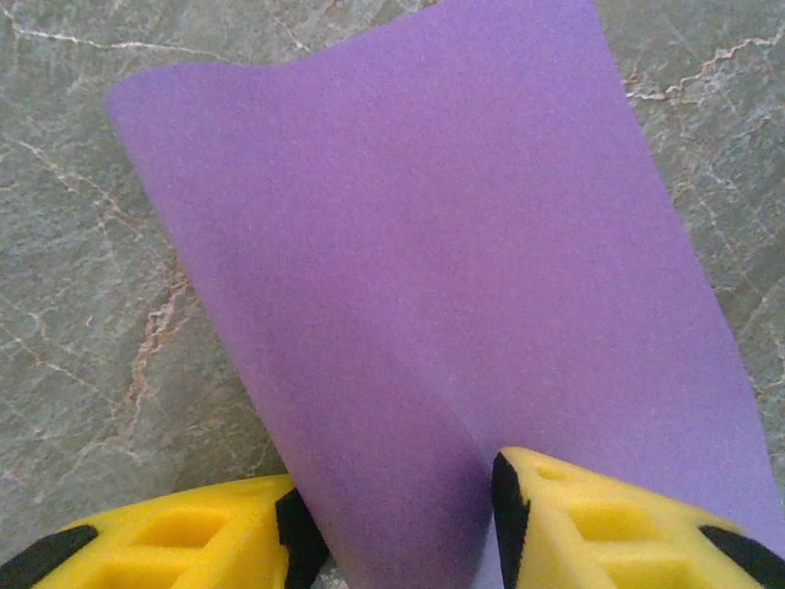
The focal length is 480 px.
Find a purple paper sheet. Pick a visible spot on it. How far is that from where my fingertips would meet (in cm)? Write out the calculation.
Where the fingertips would meet: pixel (392, 474), depth ≈ 9.4 cm
Purple paper sheet: pixel (421, 220), depth ≈ 8.7 cm
Forward = object depth - fingertip depth = 8.7 - 9.4 = -0.7 cm
Right of the fingertips ≈ 0.5 cm
Down from the fingertips ≈ -4.8 cm
Straight-line distance = √(forward² + right² + down²) = √((-0.7)² + 0.5² + (-4.8)²) = 4.9 cm
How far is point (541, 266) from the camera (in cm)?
9.2
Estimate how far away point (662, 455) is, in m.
0.098
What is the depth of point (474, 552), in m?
0.094
